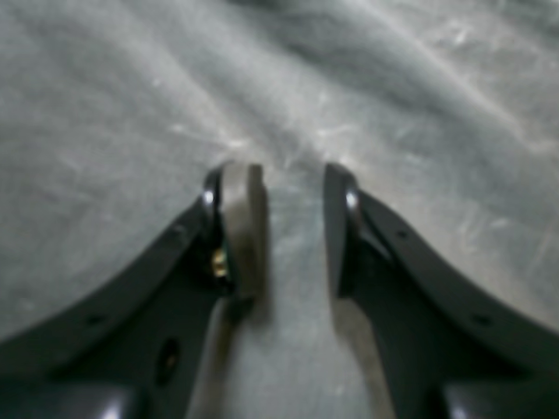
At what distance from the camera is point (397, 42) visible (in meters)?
0.135

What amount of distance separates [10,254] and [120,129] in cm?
6.4

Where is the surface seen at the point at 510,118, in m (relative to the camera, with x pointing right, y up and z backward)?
(0.101, 0.040, -0.135)

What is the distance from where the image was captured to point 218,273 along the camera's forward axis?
0.096m

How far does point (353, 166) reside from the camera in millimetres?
131

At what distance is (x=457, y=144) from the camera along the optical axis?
0.437 feet

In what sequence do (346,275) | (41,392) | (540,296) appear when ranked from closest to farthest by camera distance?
(41,392), (346,275), (540,296)

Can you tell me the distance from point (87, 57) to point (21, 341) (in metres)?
0.124

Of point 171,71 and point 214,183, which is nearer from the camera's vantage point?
point 214,183

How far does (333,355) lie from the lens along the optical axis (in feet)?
0.415

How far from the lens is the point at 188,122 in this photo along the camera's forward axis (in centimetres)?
13.3

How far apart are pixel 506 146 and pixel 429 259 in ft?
0.315

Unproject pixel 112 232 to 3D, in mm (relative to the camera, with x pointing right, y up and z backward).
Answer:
(-66, -9, -129)

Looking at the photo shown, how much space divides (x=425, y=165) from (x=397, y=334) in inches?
3.18

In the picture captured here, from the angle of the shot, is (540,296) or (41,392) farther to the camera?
(540,296)

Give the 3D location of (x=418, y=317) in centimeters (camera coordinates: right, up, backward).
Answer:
(2.9, -2.2, -6.4)

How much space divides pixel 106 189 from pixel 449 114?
14.5cm

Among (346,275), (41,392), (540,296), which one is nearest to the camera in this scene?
(41,392)

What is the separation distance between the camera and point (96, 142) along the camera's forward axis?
132mm

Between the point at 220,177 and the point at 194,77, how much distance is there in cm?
6.1

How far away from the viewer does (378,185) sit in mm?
126

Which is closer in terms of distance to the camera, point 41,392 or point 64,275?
point 41,392

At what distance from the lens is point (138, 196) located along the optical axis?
130 mm
